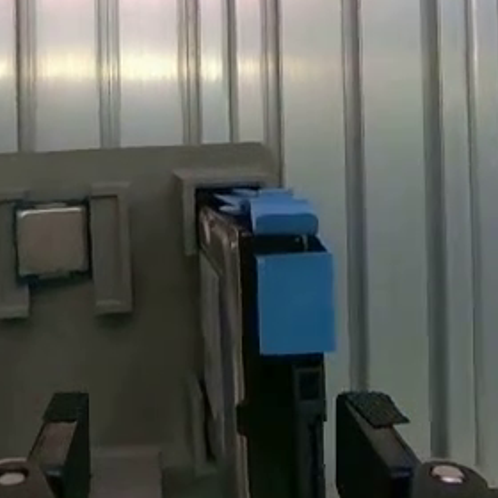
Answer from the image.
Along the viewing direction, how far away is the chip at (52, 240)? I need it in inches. About 12.7in
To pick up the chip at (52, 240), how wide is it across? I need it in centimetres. About 3.3cm
